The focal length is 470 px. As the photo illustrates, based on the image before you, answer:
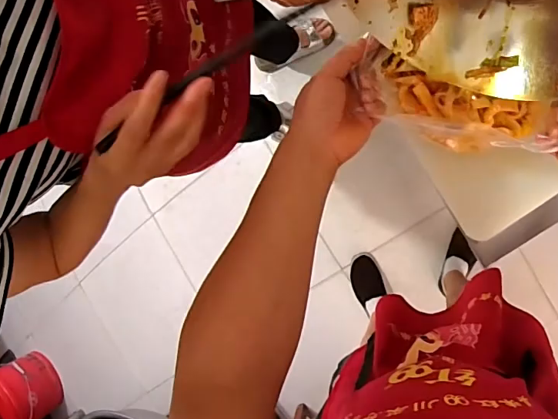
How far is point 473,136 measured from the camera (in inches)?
17.99

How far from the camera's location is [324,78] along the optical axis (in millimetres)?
442

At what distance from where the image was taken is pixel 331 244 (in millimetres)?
1456

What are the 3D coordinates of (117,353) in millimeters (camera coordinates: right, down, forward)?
(-728, 565, 1863)

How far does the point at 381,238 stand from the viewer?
4.506ft

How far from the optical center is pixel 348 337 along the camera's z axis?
4.624 feet

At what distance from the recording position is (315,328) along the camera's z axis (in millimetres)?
1471

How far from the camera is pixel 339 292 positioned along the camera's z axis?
145.4 centimetres

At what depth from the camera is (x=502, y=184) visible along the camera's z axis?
0.544 metres

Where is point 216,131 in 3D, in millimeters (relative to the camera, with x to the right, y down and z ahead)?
(-112, -127, 797)

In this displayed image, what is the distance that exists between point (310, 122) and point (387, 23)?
0.404ft

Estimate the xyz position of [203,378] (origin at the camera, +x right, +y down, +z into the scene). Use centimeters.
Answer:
(-6.8, 12.6, 35.3)

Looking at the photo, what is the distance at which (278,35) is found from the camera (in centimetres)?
132.7
